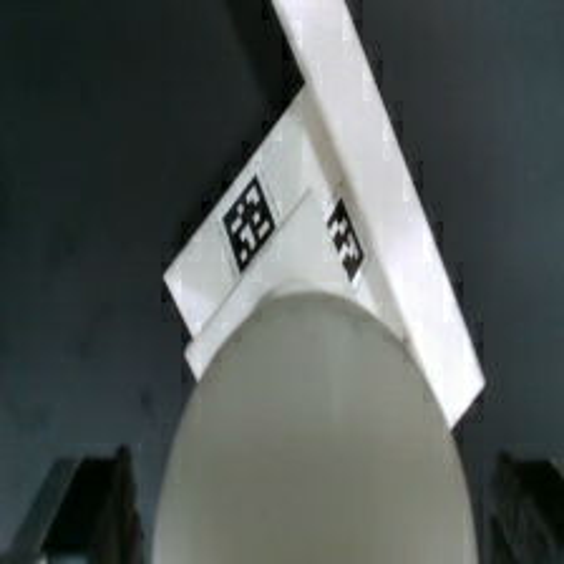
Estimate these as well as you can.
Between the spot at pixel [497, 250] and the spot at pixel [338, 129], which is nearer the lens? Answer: spot at pixel [338, 129]
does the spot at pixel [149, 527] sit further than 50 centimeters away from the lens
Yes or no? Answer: no
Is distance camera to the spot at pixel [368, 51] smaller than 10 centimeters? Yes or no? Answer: no
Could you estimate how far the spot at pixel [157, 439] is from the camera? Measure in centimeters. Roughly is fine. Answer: 21
